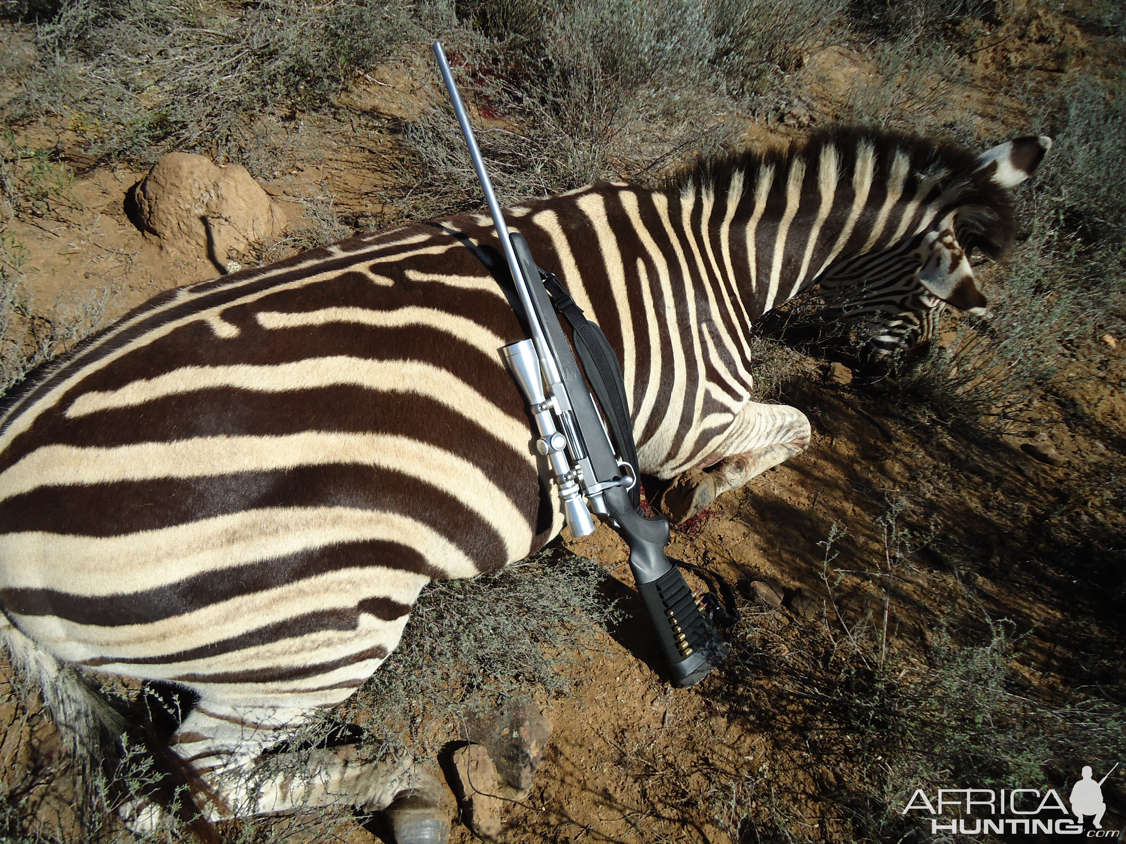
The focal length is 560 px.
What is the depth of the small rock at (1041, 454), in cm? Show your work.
Edge pixels: (1022, 444), (1065, 460)
Physical span ≈ 27.2 cm
Span in the image = √((1065 - 1022)² + (460 - 444)²) = 46 px
Distance = focal length · physical span / span in the image = 560 · 27.2 / 46 = 331.1 cm
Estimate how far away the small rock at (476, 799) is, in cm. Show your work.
Edge pixels: (473, 744), (488, 841)
Physical span ≈ 40.4 cm
Span in the image = √((488 - 473)² + (841 - 744)²) = 98 px
Distance = focal length · physical span / span in the image = 560 · 40.4 / 98 = 230.9 cm
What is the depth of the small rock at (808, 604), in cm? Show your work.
Edge pixels: (795, 593), (823, 608)
Physical span ≈ 15.6 cm
Span in the image = √((823 - 795)² + (608 - 593)²) = 32 px
Distance = focal length · physical span / span in the image = 560 · 15.6 / 32 = 273.0 cm
